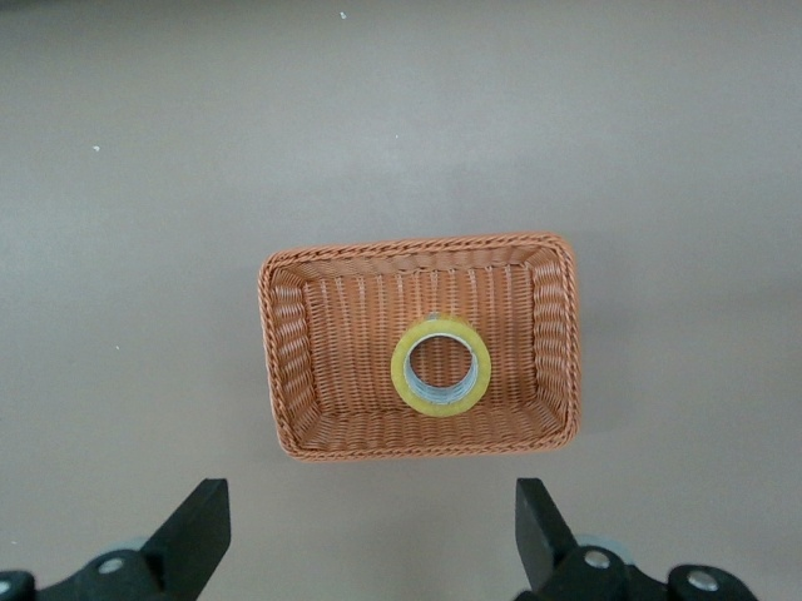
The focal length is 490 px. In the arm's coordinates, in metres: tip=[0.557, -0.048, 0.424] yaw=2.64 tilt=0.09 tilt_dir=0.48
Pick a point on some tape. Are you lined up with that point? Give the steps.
Tape: at (440, 366)
Spot straight below the gripper: (415, 298)
Error right in the image ≈ 0.029 m
Error up in the image ≈ -0.084 m
Image right, in the arm's axes = (cos(yaw), sin(yaw)) = (cos(2.64), sin(2.64)) = (-0.877, 0.481)
Image up, in the arm's axes = (-sin(yaw), cos(yaw)) = (-0.481, -0.877)
Move = error right × image right + error up × image up = 0.029 × (-0.877, 0.481) + (-0.084) × (-0.481, -0.877) = (0.015, 0.088) m
Goal = tip + move = (0.557, -0.048) + (0.015, 0.088) = (0.572, 0.040) m
Distance to move = √(0.015² + 0.088²) = 0.089 m
Lined up (within 0.02 m)? 0.089 ≥ 0.02, so no
